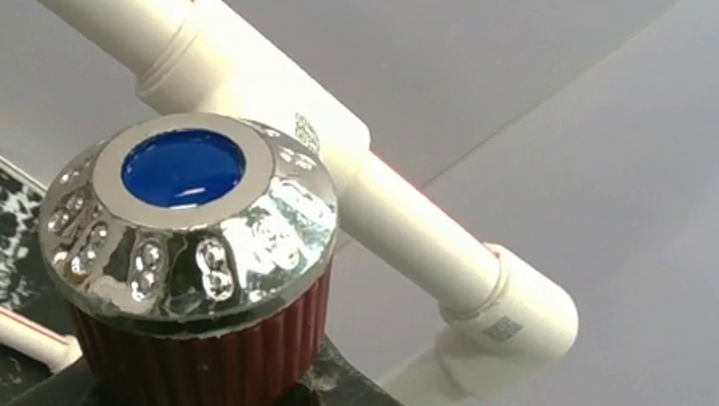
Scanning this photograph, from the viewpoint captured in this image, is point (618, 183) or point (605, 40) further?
point (605, 40)

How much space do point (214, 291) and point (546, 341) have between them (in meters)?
0.18

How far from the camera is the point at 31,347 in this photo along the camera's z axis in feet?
1.67

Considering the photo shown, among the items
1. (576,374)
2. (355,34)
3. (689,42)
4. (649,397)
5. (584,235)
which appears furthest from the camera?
(355,34)

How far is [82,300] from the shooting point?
0.263ft

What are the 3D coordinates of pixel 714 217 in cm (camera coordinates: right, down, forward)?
(20.8, 1.0, 44.8)

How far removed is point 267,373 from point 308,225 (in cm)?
2.1

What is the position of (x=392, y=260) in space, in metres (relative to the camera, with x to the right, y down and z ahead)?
(0.009, 0.017, 0.208)

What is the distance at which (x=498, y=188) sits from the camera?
62.4 cm

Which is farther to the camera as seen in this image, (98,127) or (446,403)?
(98,127)

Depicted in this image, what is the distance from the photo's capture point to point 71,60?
0.61 metres

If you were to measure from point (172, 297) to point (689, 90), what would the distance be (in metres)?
0.53

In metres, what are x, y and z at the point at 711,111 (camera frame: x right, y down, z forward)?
(0.230, -0.060, 0.505)

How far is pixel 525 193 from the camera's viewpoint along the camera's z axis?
59.3cm

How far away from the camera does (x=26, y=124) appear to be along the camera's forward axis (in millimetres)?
636

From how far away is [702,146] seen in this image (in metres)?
0.49

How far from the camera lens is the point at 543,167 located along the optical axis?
598 millimetres

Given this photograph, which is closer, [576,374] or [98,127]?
[576,374]

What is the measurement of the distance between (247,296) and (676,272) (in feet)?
1.35

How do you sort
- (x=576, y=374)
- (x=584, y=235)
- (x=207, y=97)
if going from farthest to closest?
(x=584, y=235), (x=576, y=374), (x=207, y=97)

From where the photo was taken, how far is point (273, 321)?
0.09 meters

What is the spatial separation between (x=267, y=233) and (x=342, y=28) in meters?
0.55
